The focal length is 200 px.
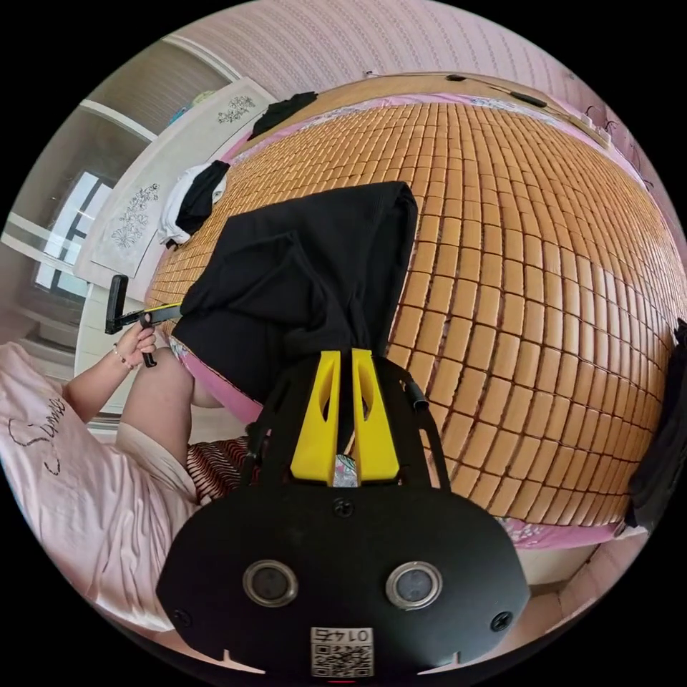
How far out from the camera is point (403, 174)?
0.712 ft

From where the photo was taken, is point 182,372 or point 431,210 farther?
point 182,372

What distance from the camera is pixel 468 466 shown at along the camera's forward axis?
134mm

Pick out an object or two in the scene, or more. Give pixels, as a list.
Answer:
- black long sleeve [308, 272]

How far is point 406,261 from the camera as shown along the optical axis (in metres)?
0.180

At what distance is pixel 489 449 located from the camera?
130 millimetres

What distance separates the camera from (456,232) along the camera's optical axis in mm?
172

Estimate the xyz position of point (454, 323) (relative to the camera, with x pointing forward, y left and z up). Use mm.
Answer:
(161, -99, 24)

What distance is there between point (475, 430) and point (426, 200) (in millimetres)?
254

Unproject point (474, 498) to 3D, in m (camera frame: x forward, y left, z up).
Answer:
(0.123, -0.114, -0.128)

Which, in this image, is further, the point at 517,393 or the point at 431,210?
the point at 431,210

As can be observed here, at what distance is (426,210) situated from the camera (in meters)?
0.191

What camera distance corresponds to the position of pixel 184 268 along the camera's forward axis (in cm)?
47.8

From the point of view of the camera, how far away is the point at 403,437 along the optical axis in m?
0.068

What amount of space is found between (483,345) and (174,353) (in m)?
0.620

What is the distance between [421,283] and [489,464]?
17.5 cm

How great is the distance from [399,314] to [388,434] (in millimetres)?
137

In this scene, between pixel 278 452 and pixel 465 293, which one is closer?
pixel 278 452
